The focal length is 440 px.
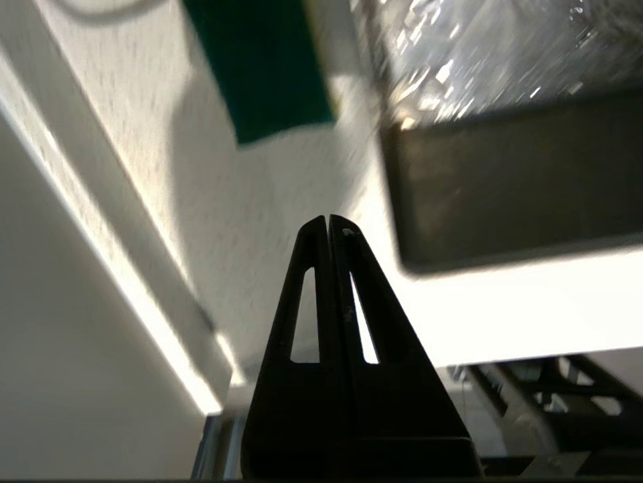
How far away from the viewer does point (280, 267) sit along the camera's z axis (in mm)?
310

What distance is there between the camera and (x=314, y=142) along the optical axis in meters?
0.26

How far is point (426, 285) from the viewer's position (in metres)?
0.33

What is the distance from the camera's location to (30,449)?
1.001 ft

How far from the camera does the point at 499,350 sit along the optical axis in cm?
36.3

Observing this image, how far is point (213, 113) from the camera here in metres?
0.26

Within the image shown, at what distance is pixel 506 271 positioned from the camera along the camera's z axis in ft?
1.07

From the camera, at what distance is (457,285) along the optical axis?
1.081 feet
